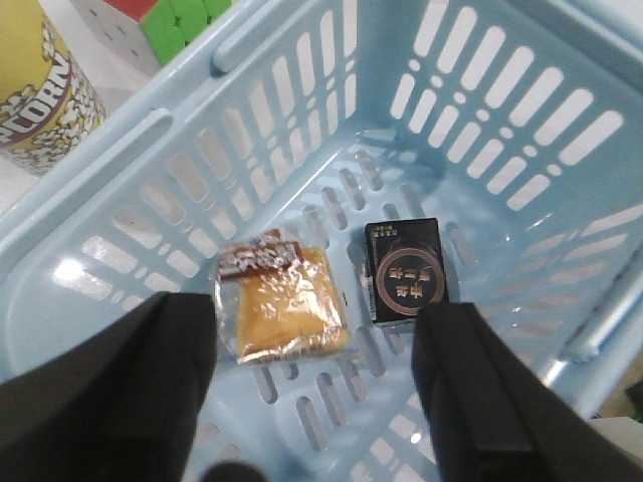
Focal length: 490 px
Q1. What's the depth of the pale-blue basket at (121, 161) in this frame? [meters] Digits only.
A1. 0.226

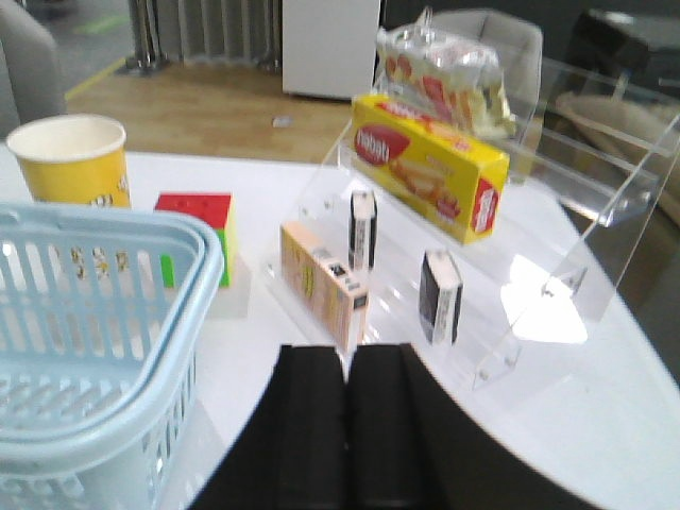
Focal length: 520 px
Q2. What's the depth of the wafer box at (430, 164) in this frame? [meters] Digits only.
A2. 0.497

